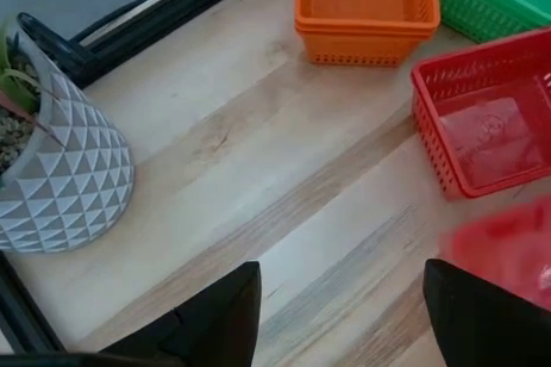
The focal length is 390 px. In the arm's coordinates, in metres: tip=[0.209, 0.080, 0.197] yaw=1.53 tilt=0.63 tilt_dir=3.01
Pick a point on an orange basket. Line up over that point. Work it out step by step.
Orange basket: at (363, 29)
Going straight down, the gripper lands at: (305, 306)
Offset right in the image ≈ 0.043 m
Offset up in the image ≈ 0.207 m
Image right, in the arm's axes = (cos(yaw), sin(yaw)) = (cos(1.53), sin(1.53)) = (0.041, 0.999)
Image up, in the arm's axes = (-sin(yaw), cos(yaw)) = (-0.999, 0.041)
Move = offset right × image right + offset up × image up = 0.043 × (0.041, 0.999) + 0.207 × (-0.999, 0.041) = (-0.205, 0.051) m
Target = tip + move = (0.209, 0.080) + (-0.205, 0.051) = (0.004, 0.131) m
Length of the move = √((-0.205)² + 0.051²) = 0.211 m
Lined up already (within 0.02 m)? 0.211 ≥ 0.02, so no
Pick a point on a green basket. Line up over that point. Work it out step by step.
Green basket: at (492, 16)
Going straight down, the gripper lands at: (305, 306)
Offset right in the image ≈ 0.159 m
Offset up in the image ≈ 0.241 m
Image right, in the arm's axes = (cos(yaw), sin(yaw)) = (cos(1.53), sin(1.53)) = (0.041, 0.999)
Image up, in the arm's axes = (-sin(yaw), cos(yaw)) = (-0.999, 0.041)
Move = offset right × image right + offset up × image up = 0.159 × (0.041, 0.999) + 0.241 × (-0.999, 0.041) = (-0.234, 0.169) m
Target = tip + move = (0.209, 0.080) + (-0.234, 0.169) = (-0.025, 0.249) m
Length of the move = √((-0.234)² + 0.169²) = 0.289 m
Lined up already (within 0.02 m)? 0.289 ≥ 0.02, so no
